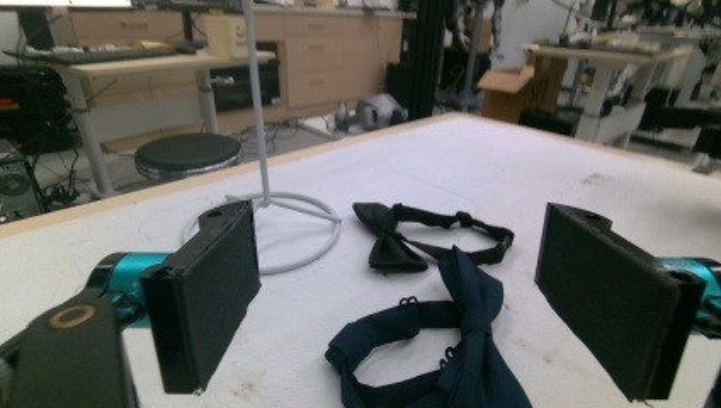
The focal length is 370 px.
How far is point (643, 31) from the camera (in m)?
1.529
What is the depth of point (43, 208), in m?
1.359
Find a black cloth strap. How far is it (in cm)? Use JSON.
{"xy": [473, 381], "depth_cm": 17.6}
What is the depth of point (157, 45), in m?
1.497
